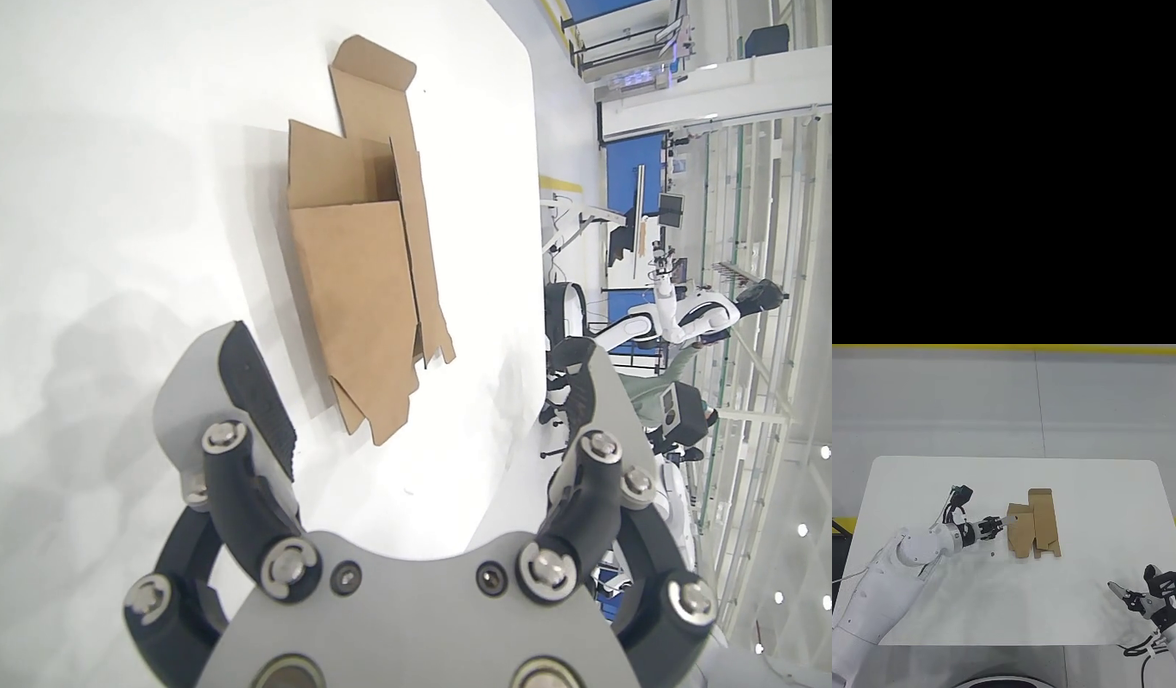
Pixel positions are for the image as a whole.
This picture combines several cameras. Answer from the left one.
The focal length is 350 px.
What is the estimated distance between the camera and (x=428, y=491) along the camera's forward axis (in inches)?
12.52

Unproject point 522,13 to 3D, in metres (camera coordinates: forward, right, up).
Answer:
(2.305, 0.762, 2.392)

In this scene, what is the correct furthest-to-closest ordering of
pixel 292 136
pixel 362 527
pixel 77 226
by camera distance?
1. pixel 362 527
2. pixel 292 136
3. pixel 77 226

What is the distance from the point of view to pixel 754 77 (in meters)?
3.37

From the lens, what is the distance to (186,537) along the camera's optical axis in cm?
8.0

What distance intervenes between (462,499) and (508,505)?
2.50 m

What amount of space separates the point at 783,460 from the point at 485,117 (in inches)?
261.92

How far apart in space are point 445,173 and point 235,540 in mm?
318

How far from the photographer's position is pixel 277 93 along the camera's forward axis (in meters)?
0.17

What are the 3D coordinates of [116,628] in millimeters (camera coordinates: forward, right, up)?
(125, -114, -108)

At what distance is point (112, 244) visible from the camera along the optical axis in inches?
4.69

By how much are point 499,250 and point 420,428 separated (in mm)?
250

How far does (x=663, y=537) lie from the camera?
0.07 meters

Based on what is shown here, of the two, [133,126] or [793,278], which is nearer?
[133,126]

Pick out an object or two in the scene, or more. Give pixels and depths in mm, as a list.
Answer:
- desk monitor (671,208): 3447 mm

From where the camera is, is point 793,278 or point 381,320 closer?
point 381,320

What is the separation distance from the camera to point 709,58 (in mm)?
3741

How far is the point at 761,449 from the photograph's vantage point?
4503 millimetres
